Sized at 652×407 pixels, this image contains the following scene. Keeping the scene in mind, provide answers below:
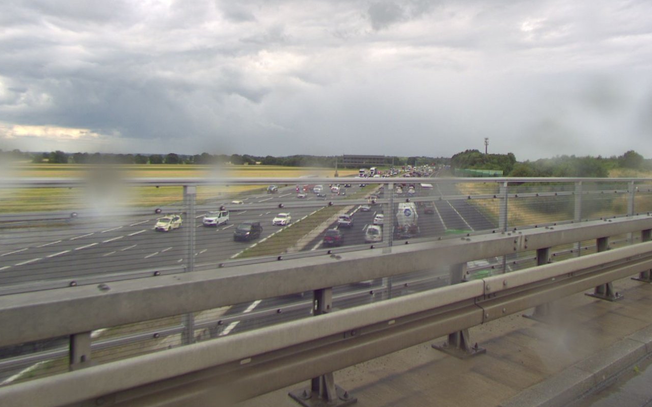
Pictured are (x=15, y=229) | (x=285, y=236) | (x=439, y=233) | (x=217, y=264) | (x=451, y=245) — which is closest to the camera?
(x=15, y=229)

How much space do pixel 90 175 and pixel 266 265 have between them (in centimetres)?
3610

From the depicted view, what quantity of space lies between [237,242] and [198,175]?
5319 cm

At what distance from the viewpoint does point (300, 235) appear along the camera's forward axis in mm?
54810

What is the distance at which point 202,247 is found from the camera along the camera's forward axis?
52.0m

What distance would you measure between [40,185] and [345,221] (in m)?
62.8

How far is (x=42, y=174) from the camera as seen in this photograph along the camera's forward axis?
290cm

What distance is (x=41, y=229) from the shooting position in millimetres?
2992

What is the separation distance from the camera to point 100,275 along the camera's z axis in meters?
39.1

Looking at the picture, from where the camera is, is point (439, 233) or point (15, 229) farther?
point (439, 233)

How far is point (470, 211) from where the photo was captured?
221 inches

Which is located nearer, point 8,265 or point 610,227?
point 610,227

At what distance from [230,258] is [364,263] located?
11.5 meters

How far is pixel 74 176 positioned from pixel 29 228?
0.36 metres

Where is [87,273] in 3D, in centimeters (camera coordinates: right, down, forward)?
(-1829, 512, 3963)

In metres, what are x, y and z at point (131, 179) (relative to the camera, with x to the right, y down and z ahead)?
(-1.24, -0.15, 3.24)

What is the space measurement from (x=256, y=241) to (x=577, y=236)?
52835mm

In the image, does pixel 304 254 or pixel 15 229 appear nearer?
pixel 15 229

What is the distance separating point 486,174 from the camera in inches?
223

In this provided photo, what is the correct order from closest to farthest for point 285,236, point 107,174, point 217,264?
point 107,174 → point 217,264 → point 285,236

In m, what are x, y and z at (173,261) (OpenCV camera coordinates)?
(-13.33, 4.85, 44.92)

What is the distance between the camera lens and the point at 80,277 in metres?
38.3

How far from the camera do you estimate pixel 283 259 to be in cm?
4366
